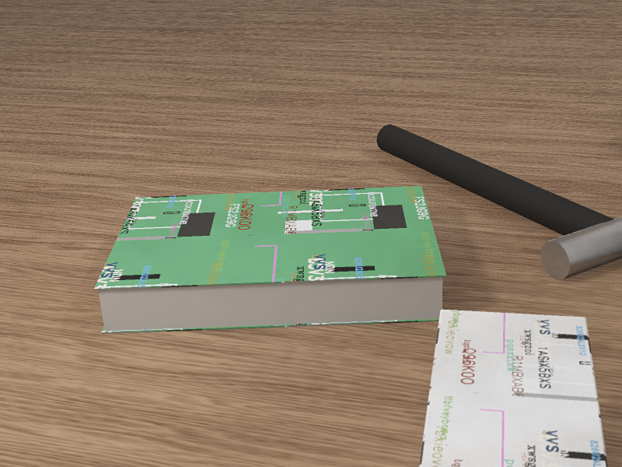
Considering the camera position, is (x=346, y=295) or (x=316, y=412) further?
(x=346, y=295)

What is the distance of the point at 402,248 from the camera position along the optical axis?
596 millimetres

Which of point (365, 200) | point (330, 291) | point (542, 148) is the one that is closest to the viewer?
point (330, 291)

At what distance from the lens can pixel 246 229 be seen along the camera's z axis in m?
0.633

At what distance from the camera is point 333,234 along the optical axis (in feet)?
2.034

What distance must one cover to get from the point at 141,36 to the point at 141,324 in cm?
84.6

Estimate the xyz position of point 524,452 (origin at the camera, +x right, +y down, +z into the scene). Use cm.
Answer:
(7.7, 7.9, 33.8)

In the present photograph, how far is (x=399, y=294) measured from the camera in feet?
1.861

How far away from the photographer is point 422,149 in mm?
792

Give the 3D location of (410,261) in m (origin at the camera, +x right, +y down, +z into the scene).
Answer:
(0.062, 0.017, 0.579)

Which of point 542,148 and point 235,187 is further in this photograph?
point 542,148

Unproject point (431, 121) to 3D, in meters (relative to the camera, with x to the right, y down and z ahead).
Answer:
(0.120, -0.111, 0.928)

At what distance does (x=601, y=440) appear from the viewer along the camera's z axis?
1.123 feet

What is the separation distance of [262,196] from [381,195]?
8.7cm

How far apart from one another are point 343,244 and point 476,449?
27.7 centimetres

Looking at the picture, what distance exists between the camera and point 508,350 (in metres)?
0.400

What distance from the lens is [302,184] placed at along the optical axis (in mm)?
791

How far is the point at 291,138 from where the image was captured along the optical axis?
902 millimetres

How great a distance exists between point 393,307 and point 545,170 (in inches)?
11.24

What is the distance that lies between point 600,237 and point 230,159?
363mm

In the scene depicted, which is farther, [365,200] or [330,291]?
[365,200]

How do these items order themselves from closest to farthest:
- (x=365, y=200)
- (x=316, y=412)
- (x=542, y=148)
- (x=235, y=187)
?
(x=316, y=412), (x=365, y=200), (x=235, y=187), (x=542, y=148)

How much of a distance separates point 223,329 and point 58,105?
55.5 centimetres
